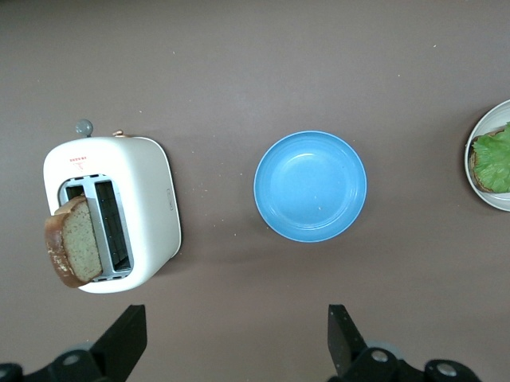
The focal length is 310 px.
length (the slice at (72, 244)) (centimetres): 10.3
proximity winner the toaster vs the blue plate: toaster
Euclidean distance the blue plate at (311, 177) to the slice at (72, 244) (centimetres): 38.5
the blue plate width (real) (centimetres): 19.9
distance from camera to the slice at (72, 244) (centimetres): 37.8
